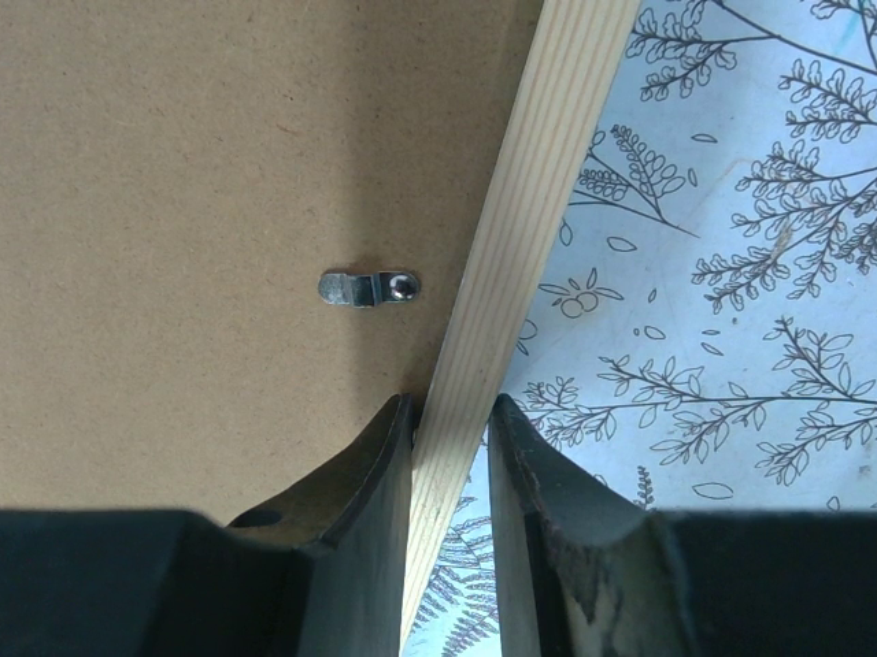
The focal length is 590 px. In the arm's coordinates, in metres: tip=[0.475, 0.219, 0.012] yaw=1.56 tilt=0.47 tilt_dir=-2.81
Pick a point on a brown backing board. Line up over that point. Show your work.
Brown backing board: at (147, 156)
Spot straight below the gripper: (450, 406)
Error right in the image ≈ -0.069 m
Error up in the image ≈ 0.061 m
Image right, in the arm's axes = (cos(yaw), sin(yaw)) = (cos(1.56), sin(1.56)) = (0.011, 1.000)
Image up, in the arm's axes = (-sin(yaw), cos(yaw)) = (-1.000, 0.011)
Move = error right × image right + error up × image up = -0.069 × (0.011, 1.000) + 0.061 × (-1.000, 0.011) = (-0.062, -0.068) m
New position = tip + move = (0.475, 0.219) + (-0.062, -0.068) = (0.413, 0.151) m
Distance to move = √((-0.062)² + (-0.068)²) = 0.092 m
Already lined up (within 0.02 m)? 0.092 ≥ 0.02, so no
